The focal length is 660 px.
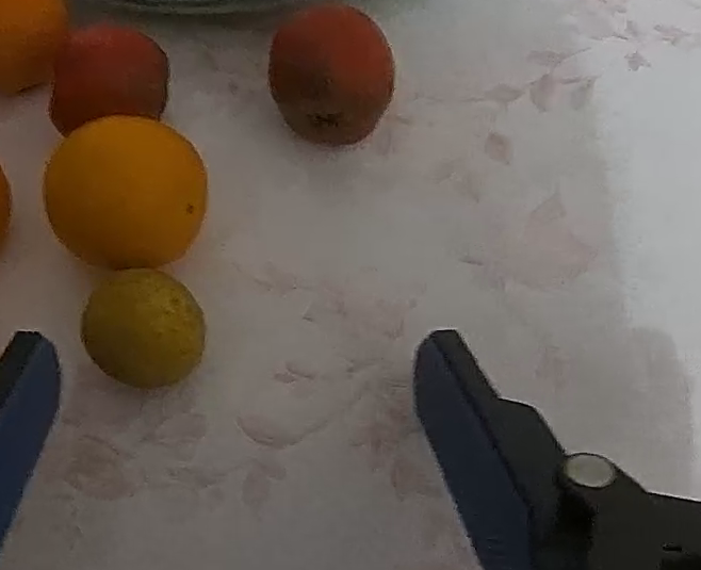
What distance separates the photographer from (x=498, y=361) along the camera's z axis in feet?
0.453

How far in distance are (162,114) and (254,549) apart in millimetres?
111

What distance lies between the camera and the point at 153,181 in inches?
4.82

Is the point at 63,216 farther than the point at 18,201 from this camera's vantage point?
No

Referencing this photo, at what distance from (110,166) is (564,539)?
0.103m

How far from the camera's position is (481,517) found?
88mm

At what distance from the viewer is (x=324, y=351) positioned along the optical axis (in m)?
0.138

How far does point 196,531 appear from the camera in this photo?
0.119 m

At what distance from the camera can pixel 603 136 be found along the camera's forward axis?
6.48 inches

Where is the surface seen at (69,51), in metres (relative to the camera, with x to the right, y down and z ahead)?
(-0.066, -0.055, 0.139)

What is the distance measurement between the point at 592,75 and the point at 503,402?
0.119 meters

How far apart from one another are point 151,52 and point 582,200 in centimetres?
11.2

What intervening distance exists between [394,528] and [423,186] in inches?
3.13

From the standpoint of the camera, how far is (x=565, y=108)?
0.169 metres

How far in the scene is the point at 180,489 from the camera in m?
0.122

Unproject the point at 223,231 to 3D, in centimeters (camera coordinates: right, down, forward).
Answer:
(-2.9, -1.2, 14.9)

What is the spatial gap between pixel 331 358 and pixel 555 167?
0.075 meters

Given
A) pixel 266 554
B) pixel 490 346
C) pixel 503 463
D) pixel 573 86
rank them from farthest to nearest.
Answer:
pixel 573 86 > pixel 490 346 > pixel 266 554 > pixel 503 463

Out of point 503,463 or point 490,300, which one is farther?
point 490,300

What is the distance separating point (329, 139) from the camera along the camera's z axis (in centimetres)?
15.6

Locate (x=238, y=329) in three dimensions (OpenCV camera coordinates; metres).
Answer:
(-0.024, 0.010, 0.139)

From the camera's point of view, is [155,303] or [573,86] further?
[573,86]

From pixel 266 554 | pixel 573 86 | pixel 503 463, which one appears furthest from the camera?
pixel 573 86
